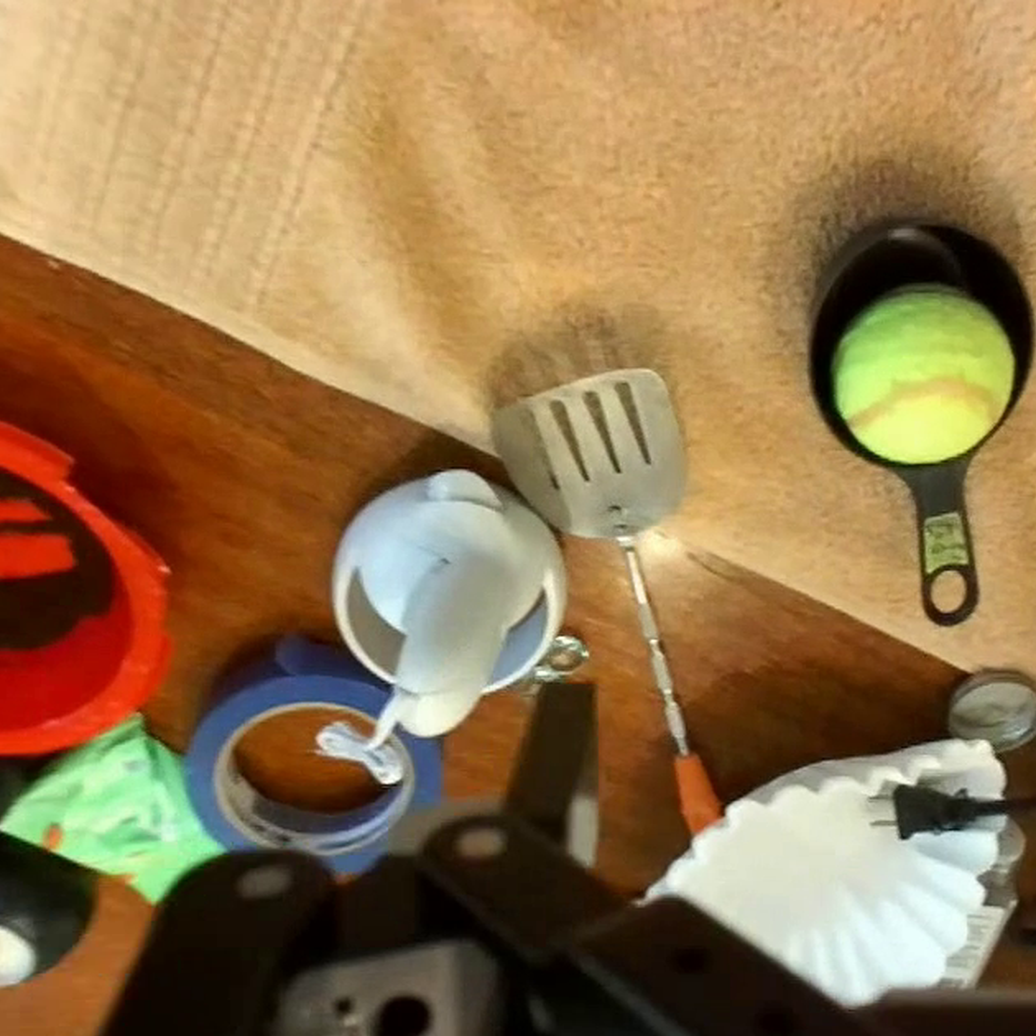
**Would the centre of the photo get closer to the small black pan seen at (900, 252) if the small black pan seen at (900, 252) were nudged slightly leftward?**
yes

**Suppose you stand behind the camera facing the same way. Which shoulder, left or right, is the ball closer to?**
right

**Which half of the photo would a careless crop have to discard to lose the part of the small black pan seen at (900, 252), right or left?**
right

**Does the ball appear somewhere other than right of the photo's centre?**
no

